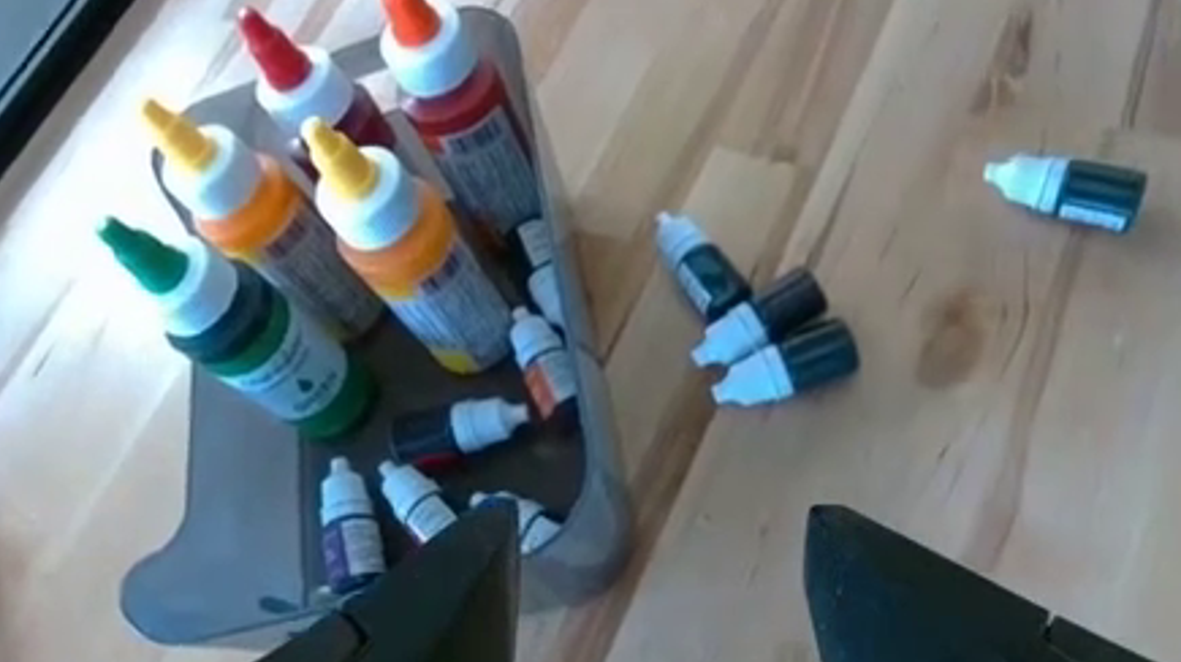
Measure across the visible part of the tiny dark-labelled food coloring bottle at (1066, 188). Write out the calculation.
True span ≈ 5.1 cm
Edge pixels: (984, 172), (1141, 204)
Span in pixels = √((1141 - 984)² + (204 - 172)²) = 160 px
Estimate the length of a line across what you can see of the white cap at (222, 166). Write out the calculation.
True span ≈ 2.6 cm
Edge pixels: (185, 203), (245, 144)
Span in pixels = √((245 - 185)² + (203 - 144)²) = 84 px
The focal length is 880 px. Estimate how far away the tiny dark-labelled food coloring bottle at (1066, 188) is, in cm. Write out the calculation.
Distance from the camera = focal length × true span / span in pixels = 880 × 5.1 / 160 = 28.1 cm
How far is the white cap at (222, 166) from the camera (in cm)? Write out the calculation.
Distance from the camera = focal length × true span / span in pixels = 880 × 2.6 / 84 = 27.2 cm
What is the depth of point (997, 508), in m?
0.27
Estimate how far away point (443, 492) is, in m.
0.31
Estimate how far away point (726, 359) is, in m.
0.30
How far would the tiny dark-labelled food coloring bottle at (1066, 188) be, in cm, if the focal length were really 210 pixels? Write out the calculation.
Distance from the camera = focal length × true span / span in pixels = 210 × 5.1 / 160 = 6.7 cm
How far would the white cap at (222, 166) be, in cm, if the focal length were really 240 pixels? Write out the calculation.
Distance from the camera = focal length × true span / span in pixels = 240 × 2.6 / 84 = 7.4 cm
